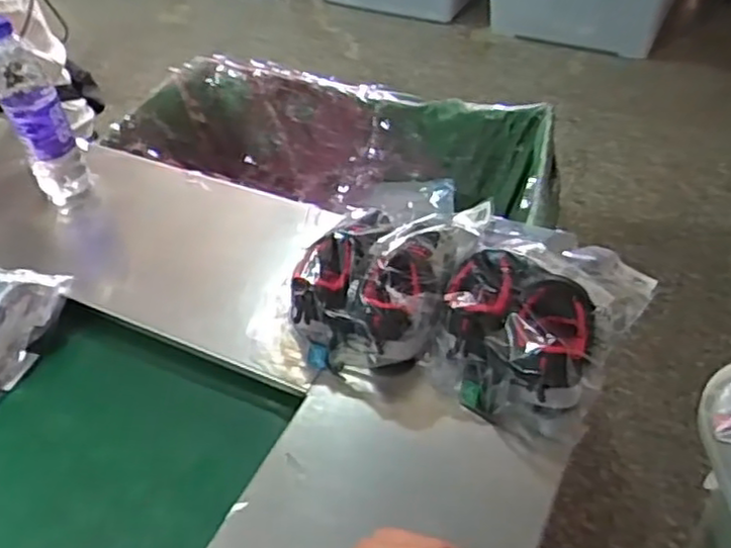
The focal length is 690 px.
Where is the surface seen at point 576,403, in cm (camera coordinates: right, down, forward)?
(19.0, 11.6, 61.8)

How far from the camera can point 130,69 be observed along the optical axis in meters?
2.711

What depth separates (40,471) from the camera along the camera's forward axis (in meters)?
0.671

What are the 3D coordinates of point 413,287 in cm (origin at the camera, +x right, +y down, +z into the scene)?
(4.6, 1.3, 66.9)

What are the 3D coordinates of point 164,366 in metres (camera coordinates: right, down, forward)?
(-0.216, 0.099, 0.751)

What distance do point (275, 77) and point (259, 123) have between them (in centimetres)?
10.6

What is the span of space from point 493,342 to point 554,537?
83.3 cm

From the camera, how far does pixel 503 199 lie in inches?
49.14

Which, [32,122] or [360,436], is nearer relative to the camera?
[360,436]

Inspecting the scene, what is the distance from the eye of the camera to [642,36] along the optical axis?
2.258 metres

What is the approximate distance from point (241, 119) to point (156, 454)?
82.5 centimetres

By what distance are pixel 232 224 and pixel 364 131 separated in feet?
1.459

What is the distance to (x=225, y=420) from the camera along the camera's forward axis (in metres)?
0.677

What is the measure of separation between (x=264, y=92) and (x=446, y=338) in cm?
81.3

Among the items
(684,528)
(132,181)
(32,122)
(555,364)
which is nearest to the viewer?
(555,364)

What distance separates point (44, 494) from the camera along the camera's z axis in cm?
65.2

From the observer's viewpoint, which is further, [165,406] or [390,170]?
[390,170]

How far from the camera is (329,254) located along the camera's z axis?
70.1cm

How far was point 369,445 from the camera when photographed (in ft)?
2.049

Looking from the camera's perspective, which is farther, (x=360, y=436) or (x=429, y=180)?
(x=429, y=180)

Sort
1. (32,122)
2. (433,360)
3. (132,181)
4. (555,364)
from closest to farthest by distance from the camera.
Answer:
(555,364) → (433,360) → (32,122) → (132,181)

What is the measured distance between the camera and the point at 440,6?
2.664m

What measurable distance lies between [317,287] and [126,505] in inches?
10.26
